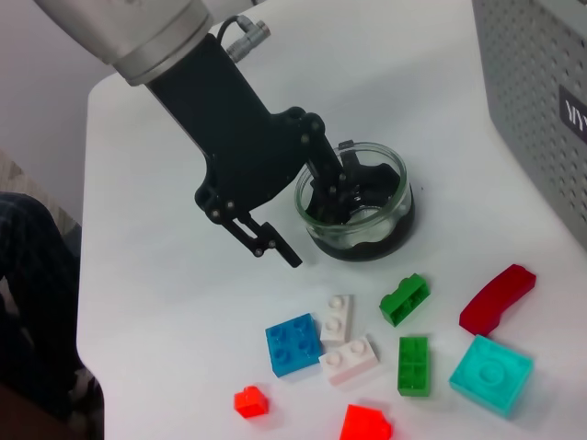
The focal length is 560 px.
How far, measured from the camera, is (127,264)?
1.512ft

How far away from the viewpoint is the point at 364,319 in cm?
34.8

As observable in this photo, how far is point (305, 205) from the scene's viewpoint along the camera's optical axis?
375 mm

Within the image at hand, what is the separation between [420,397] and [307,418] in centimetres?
6.6

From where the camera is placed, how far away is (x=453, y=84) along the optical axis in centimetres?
45.3

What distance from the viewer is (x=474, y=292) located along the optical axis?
1.091 feet

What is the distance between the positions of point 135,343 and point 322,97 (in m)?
0.265

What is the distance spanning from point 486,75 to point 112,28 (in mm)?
237

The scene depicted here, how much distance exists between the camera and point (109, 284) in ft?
1.487

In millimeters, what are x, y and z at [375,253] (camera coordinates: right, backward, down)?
(54, -362, 22)

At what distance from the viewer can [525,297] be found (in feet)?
1.047

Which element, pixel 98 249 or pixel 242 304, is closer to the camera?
pixel 242 304

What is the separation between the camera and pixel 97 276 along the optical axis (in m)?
0.465

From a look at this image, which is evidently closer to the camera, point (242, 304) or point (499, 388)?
point (499, 388)

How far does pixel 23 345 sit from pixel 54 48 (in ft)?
2.165

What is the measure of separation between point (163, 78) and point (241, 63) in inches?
12.77

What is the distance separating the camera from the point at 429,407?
30.1cm

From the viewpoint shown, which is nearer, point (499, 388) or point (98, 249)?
point (499, 388)

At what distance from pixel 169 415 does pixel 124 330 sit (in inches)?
3.40

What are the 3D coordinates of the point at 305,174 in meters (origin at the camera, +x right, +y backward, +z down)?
(0.009, -0.381, -0.031)

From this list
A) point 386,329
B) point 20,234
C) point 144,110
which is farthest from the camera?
point 20,234

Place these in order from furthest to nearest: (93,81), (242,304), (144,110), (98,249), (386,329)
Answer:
(93,81)
(144,110)
(98,249)
(242,304)
(386,329)

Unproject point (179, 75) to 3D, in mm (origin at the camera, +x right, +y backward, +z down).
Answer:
(-57, -282, -73)
